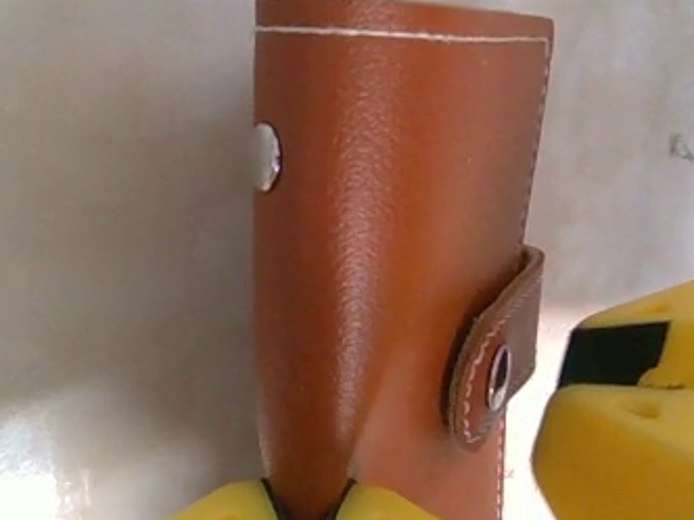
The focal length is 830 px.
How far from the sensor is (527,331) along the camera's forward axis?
132mm

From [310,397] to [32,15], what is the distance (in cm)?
5.9

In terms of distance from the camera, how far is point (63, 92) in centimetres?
10.4

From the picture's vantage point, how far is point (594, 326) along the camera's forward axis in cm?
13.9

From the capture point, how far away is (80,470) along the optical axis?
0.115m

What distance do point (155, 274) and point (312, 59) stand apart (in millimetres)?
52

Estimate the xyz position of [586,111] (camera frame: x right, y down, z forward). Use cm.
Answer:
(4.9, -3.0, 17.0)

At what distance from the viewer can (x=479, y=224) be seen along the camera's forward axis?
106mm

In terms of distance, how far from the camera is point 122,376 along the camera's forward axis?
0.382 feet

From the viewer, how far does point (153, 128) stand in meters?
0.112

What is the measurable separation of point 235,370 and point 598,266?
9.2 cm

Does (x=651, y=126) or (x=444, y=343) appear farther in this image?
(x=651, y=126)

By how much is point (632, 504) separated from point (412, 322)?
0.123 ft

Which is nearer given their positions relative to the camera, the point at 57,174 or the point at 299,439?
the point at 299,439

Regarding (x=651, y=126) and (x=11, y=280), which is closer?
(x=11, y=280)

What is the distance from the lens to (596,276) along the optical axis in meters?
0.183

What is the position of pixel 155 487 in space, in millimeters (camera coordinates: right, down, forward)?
(-29, 34, 123)

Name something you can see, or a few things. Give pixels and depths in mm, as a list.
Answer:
- card holder (398,249): 87 mm
